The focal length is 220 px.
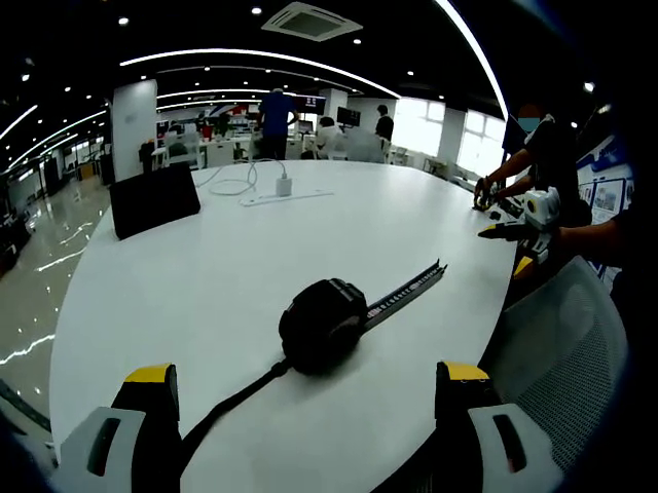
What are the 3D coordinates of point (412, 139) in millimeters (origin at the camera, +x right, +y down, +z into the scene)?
(2647, -3379, 5008)

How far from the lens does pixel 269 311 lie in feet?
0.865

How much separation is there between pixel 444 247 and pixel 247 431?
53.7cm

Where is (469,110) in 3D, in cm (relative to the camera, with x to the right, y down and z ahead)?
(367.7, -364.1, 338.5)

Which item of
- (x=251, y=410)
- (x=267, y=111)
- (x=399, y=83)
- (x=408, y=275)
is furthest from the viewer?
(x=399, y=83)

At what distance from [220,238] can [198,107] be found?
22.755ft

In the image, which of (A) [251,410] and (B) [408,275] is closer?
(A) [251,410]

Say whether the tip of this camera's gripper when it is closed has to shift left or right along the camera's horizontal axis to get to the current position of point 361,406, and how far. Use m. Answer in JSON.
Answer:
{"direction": "right", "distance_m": 0.039}

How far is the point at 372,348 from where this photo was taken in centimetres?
23.4

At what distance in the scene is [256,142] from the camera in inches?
115.43

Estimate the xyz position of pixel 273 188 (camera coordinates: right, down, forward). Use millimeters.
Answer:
(-142, -234, 676)

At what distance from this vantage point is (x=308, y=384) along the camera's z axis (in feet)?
0.627

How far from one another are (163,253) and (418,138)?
638.2 cm

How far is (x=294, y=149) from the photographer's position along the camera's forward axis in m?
3.403

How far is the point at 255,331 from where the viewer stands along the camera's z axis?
0.236 m

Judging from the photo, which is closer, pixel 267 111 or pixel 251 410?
pixel 251 410

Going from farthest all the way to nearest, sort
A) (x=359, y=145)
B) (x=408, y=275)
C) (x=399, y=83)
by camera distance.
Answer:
(x=399, y=83)
(x=359, y=145)
(x=408, y=275)

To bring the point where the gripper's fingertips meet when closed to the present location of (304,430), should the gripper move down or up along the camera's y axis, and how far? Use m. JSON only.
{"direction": "down", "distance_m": 0.092}

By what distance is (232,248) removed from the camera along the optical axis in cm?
36.9

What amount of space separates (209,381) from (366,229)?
429 millimetres

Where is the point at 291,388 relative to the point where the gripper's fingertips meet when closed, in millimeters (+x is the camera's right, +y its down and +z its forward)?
(-29, 66, 70)

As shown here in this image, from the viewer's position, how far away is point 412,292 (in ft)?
1.009

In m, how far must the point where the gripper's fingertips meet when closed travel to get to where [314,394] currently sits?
0.098

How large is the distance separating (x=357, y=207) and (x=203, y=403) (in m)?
0.574

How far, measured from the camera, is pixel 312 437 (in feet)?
0.479

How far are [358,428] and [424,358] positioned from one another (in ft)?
0.390

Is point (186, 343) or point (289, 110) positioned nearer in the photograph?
point (186, 343)
